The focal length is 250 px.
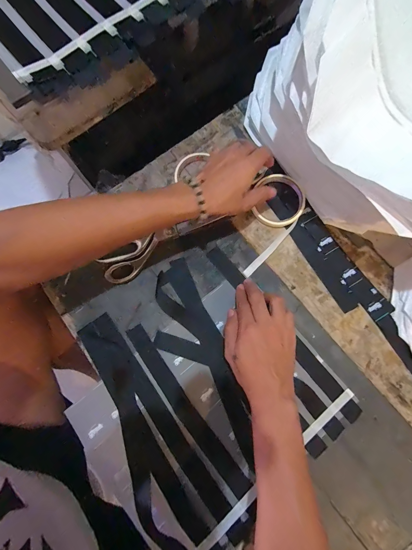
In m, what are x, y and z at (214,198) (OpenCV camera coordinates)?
(0.010, -0.098, 0.320)

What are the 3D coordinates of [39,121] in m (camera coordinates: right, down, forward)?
(-0.281, -0.259, 0.421)

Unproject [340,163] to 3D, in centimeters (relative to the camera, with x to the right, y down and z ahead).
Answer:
(16.1, -13.3, 29.9)

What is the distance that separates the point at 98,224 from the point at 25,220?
64mm

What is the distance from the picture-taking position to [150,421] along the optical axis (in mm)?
346

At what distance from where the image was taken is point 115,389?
0.352 m

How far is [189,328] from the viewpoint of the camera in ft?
1.246

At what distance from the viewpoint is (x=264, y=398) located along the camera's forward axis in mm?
297

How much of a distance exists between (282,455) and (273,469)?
17 mm

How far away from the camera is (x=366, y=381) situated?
1.205 feet

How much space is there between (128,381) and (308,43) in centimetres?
47.6

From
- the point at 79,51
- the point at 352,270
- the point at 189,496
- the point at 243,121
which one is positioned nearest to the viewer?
the point at 79,51

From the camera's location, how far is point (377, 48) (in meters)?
0.283

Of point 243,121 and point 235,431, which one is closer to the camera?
point 235,431

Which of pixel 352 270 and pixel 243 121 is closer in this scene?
pixel 352 270

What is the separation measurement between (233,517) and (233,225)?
40.4 centimetres

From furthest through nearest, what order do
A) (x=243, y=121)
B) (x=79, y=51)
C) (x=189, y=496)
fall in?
(x=243, y=121)
(x=189, y=496)
(x=79, y=51)

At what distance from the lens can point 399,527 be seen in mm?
324

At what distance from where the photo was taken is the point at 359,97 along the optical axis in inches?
11.50

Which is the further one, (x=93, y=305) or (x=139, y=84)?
(x=139, y=84)

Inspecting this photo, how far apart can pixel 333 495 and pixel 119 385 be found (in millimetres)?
326

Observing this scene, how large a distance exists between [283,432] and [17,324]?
38.1cm

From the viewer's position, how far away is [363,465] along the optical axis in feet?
1.131
